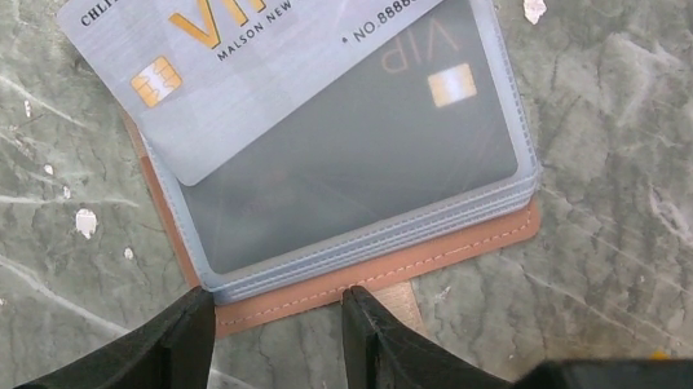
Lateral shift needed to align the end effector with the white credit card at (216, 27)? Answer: Should be 17 mm to the left.
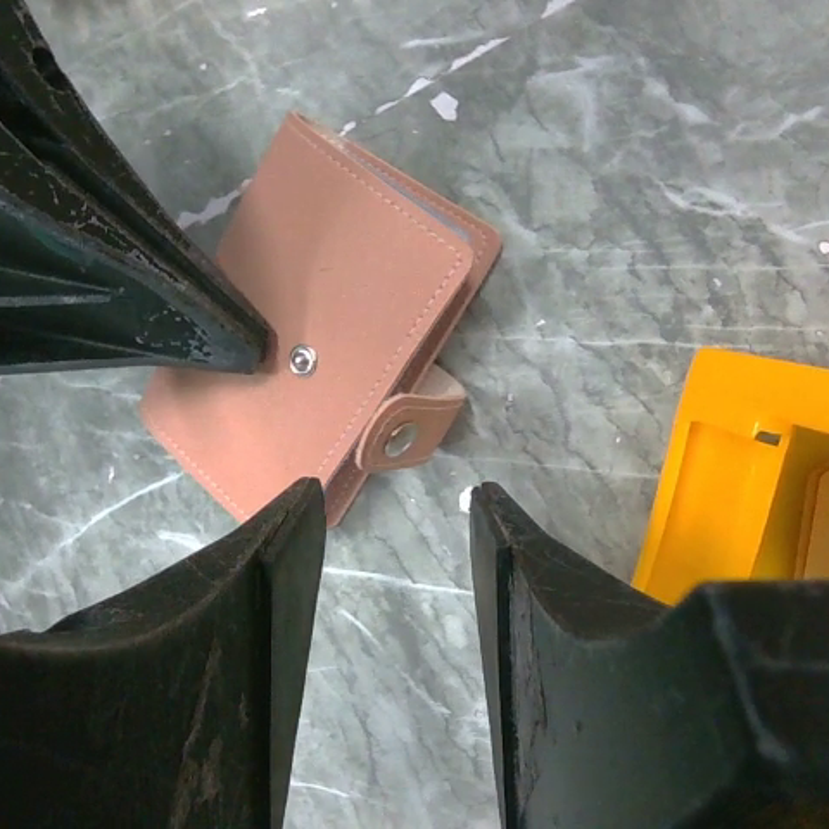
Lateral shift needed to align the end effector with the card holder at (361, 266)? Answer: Should be 13 mm to the left.
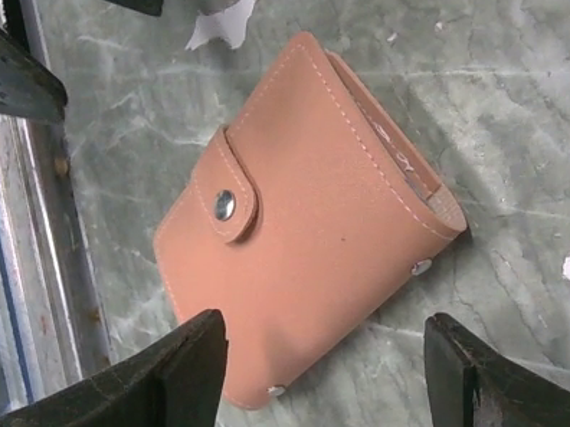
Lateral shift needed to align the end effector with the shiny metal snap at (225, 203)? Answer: Should be 35 mm to the left.
